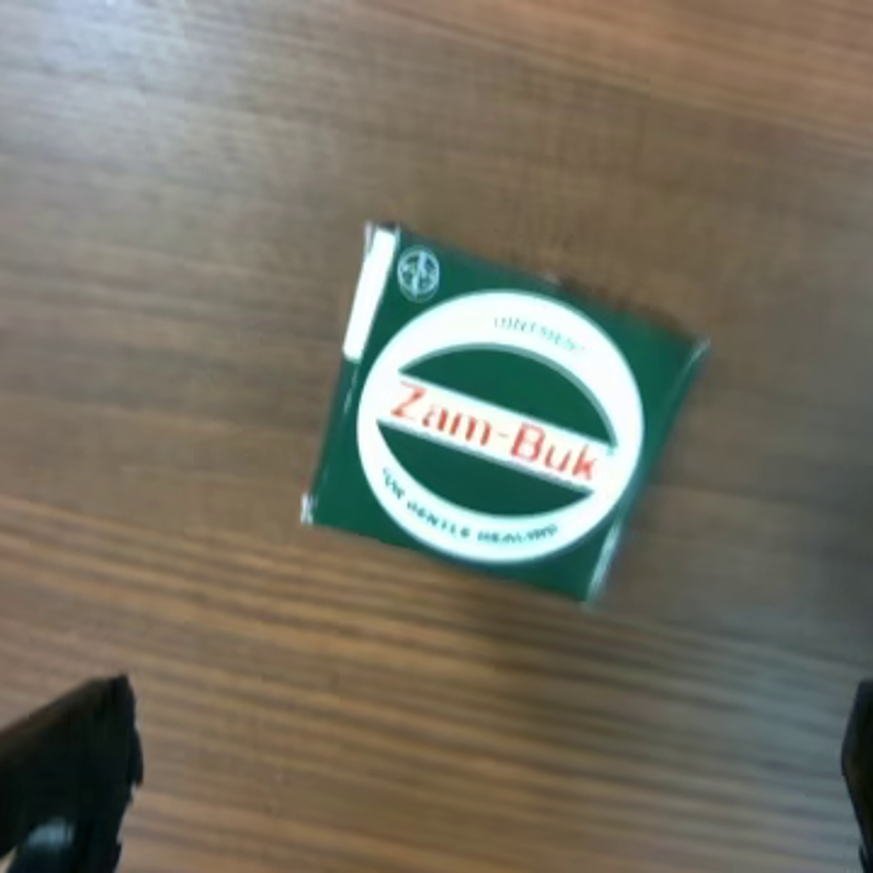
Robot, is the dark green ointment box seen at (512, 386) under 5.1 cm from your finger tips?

no

